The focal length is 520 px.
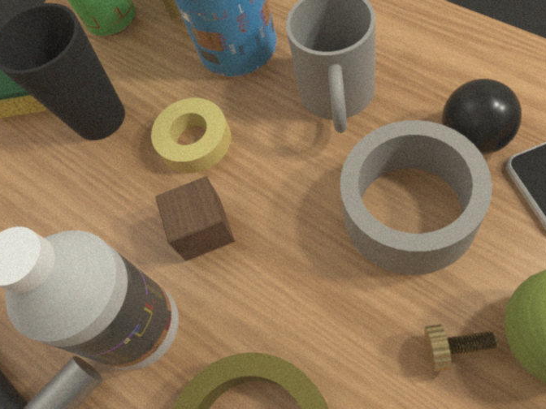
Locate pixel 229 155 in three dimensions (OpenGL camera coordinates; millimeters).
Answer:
(-36, 41, -439)

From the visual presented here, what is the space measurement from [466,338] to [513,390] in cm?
4.5

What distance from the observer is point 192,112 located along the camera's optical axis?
442 millimetres

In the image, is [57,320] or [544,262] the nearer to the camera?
[57,320]

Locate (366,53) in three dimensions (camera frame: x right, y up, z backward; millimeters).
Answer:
(70, 112, -381)

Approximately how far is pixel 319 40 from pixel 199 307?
0.240 meters

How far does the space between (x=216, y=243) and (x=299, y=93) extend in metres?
0.155

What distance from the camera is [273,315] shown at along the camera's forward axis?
1.223 ft

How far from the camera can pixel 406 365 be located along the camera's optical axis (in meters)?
0.342

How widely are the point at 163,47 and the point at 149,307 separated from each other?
0.279m

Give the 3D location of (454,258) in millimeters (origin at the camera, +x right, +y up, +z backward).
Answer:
(127, -38, -355)

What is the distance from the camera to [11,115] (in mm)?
497

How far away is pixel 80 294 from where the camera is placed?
277 mm

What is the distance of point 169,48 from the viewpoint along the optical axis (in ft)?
1.657

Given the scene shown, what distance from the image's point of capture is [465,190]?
361mm

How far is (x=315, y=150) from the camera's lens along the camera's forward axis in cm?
42.7

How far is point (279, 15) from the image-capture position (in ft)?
1.640

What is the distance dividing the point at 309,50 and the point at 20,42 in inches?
8.98

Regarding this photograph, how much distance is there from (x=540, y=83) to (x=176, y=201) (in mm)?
309
